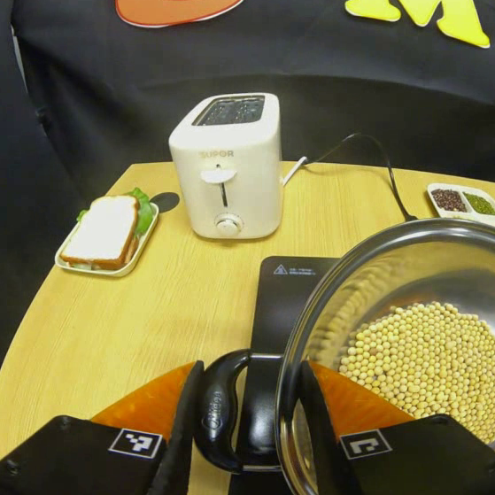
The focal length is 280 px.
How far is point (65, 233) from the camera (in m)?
0.588
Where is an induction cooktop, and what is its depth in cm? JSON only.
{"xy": [275, 295], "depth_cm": 25.0}
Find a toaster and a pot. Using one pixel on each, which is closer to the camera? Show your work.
Toaster: pixel (227, 166), depth: about 27.3 cm
Pot: pixel (448, 339), depth: about 18.3 cm
Compare the depths: 18.3 < 27.3
Answer: pot
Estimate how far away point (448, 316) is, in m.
0.199
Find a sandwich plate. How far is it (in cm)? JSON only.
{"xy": [107, 235], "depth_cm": 31.5}
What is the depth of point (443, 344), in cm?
18.1
